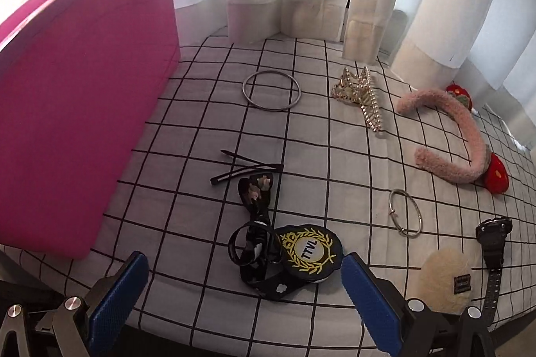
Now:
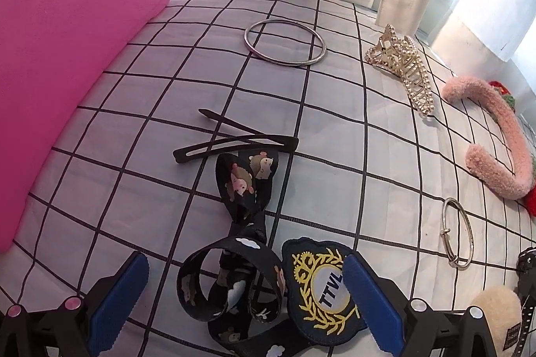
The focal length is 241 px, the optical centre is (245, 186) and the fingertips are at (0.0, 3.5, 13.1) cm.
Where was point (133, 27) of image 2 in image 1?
[159, 84]
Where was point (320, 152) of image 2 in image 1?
[298, 170]
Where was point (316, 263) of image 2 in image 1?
[297, 237]
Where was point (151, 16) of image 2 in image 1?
[170, 73]
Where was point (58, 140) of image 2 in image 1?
[121, 175]
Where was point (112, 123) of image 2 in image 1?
[161, 162]
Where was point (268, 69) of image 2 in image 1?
[261, 115]
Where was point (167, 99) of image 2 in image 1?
[197, 143]
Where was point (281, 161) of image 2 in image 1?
[275, 178]
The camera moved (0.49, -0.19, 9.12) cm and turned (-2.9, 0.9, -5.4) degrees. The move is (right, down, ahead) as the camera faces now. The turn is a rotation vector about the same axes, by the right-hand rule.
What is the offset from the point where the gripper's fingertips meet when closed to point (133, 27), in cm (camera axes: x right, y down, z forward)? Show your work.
Same point in image 1: (159, 84)
Lens distortion: too large to triangulate
Depth ≈ 16.9 cm
Right of the camera ≈ -10.3 cm
Down from the camera ≈ -14.7 cm
From the fingertips = (right, down, depth) - fingertips = (-10.3, -14.7, 16.9) - (0.0, 3.5, 13.1) = (-10.3, -18.2, 3.8) cm
Between the fingers? no
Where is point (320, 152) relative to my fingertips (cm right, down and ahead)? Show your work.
Same point in image 1: (298, 170)
Lens distortion: small
Corrected for the turn = (298, 170) rotated by (2.9, -0.9, 5.4) degrees = (296, 163)
Shift in x = 296 - 320 = -24 px
Pixels from centre = 296 - 245 = 51 px
Depth = (focal length × move right - pixels from centre × move ahead) / shift = (241 × 0.49 - 51 × 9.12) / (-24) = (118.09 - 465.12) / (-24) = -347.03 / (-24) = 14.5 cm
Right of the camera ≈ 4.7 cm
Down from the camera ≈ -2.1 cm
From the fingertips = (right, down, depth) - fingertips = (4.7, -2.1, 14.5) - (0.0, 3.5, 13.1) = (4.7, -5.6, 1.4) cm
Between the fingers? no
